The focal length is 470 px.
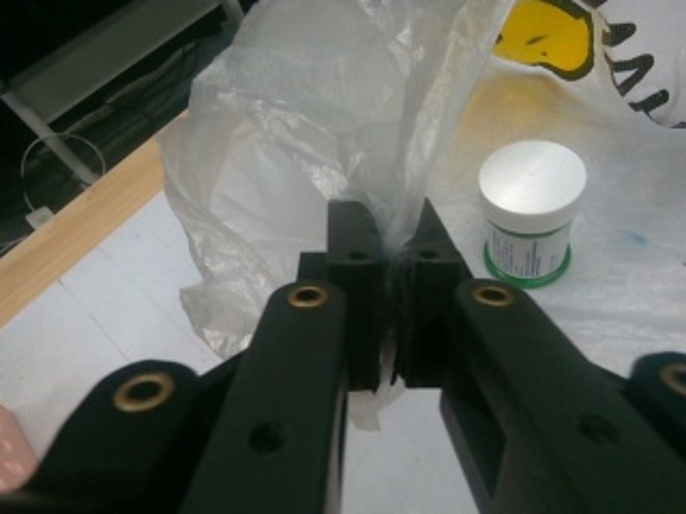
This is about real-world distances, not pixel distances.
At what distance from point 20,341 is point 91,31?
144.0 centimetres

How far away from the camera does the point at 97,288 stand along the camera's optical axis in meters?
0.29

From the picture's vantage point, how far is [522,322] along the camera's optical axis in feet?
0.23

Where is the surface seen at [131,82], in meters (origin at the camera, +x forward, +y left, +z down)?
(1.813, 0.820, -0.679)

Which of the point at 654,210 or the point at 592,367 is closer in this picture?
the point at 592,367

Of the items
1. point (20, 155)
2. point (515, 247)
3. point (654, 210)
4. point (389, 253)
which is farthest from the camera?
point (20, 155)

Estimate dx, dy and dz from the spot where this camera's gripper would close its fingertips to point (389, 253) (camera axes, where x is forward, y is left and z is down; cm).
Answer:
(-0.9, -0.3, 0.4)

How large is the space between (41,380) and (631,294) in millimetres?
299

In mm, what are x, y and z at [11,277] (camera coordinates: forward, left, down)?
(342, 242, 15)

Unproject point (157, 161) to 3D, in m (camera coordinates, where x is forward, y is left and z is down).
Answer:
(0.377, 0.150, -0.077)

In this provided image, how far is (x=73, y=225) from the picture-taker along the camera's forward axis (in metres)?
0.36

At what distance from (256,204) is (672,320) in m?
0.17

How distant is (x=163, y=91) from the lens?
5.912ft

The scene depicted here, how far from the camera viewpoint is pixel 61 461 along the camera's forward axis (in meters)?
0.05

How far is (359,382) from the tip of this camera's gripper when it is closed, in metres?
0.03

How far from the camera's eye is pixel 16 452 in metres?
0.21

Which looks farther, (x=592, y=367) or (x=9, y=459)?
(x=9, y=459)

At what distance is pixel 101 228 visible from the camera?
1.129ft

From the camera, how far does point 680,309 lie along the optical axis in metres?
0.19

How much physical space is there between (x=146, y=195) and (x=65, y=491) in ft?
1.10

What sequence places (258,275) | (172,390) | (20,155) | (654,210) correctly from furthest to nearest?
(20,155) → (654,210) → (258,275) → (172,390)

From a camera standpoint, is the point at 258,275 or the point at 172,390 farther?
the point at 258,275

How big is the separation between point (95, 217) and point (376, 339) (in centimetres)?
33.4

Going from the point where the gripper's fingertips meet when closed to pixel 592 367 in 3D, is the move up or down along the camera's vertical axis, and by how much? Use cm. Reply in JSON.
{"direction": "down", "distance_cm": 1.9}

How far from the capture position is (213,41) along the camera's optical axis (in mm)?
1893

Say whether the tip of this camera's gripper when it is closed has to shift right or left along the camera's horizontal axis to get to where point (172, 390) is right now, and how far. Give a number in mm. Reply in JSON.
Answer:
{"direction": "left", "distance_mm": 29}

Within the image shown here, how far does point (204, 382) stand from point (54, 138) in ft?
5.23
